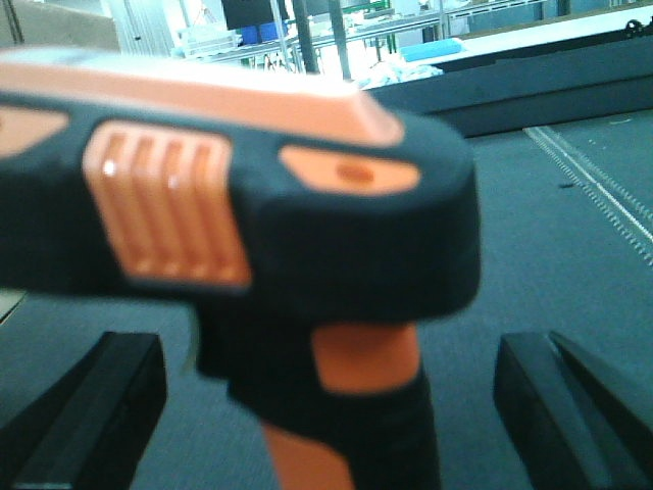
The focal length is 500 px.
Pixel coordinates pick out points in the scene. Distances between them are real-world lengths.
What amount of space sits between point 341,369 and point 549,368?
0.135 feet

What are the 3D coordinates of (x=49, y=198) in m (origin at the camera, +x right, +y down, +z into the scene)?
(-0.041, -0.005, 0.075)

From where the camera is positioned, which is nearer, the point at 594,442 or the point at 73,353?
the point at 594,442

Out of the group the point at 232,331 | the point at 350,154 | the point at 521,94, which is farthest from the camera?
the point at 521,94

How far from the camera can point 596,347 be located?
264mm

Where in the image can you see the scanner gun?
[305, 235]

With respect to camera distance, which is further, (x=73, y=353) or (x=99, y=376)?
(x=73, y=353)

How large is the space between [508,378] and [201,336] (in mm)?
68

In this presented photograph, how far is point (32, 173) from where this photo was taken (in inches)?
3.10

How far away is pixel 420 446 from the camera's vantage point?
118 mm

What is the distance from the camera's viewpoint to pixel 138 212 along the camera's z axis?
7.1 centimetres

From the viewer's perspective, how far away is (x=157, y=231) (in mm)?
72

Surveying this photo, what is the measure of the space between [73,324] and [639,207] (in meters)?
0.443

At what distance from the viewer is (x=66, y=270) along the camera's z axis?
0.264ft

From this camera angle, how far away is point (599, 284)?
31.1 centimetres

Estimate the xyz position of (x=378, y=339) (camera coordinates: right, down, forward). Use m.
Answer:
(0.009, 0.020, 0.092)

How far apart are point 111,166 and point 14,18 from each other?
2.696 feet

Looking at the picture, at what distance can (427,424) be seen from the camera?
118mm
